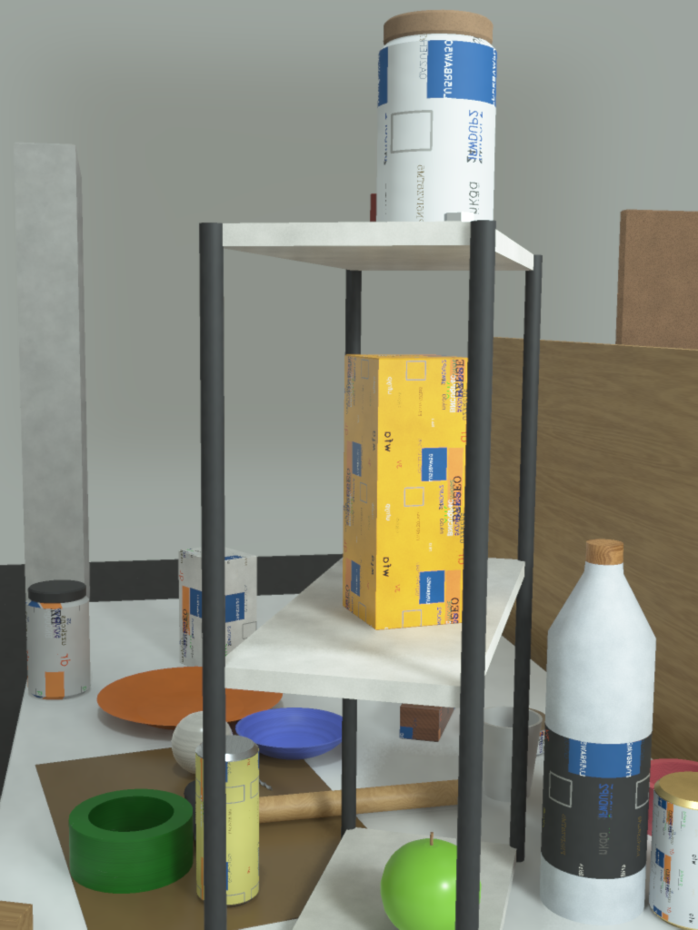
depth of pixel (307, 921)
(Unit: meters) Leave out the unit.
Answer: 0.933
Compare the depth of the box near (403, 489) and the jar near (58, 639). Which is farther?
Answer: jar
Find out if the cup near (502, 751) is farther than 0.6 m from the camera
Answer yes or no.
Answer: yes
Give me the depth of pixel (303, 642). (Unit: meters) Leave out the unit.
Answer: 0.770
Camera distance of pixel (134, 664), in meters? Leave out the unit.
Answer: 1.659
Out of pixel (8, 694) and pixel (341, 796), which is closer in?
Answer: pixel (341, 796)
